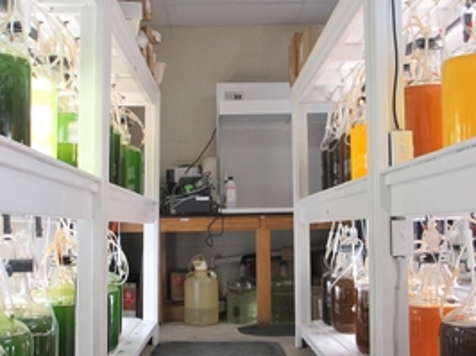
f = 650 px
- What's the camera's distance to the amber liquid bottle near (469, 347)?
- 76.8 in
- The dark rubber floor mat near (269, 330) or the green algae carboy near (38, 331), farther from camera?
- The dark rubber floor mat
